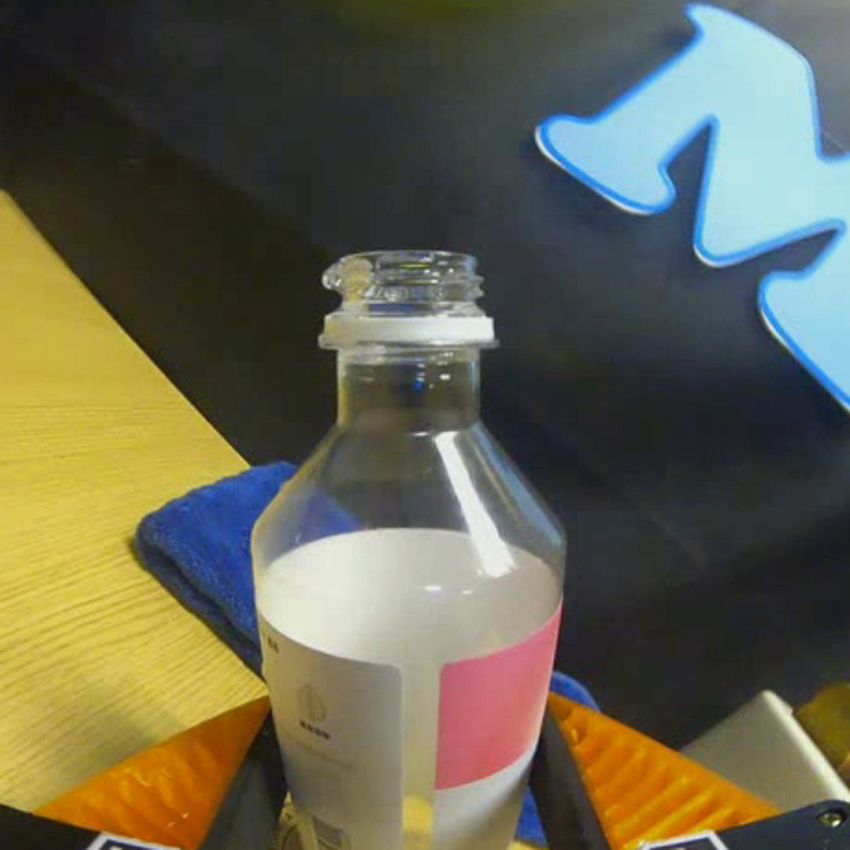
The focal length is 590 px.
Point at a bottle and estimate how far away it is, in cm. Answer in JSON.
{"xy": [404, 536], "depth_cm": 9.0}
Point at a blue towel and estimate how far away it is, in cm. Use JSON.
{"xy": [199, 532], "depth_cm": 28.4}
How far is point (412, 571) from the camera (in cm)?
8.8
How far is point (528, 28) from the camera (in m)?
0.369
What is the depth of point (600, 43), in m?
0.362
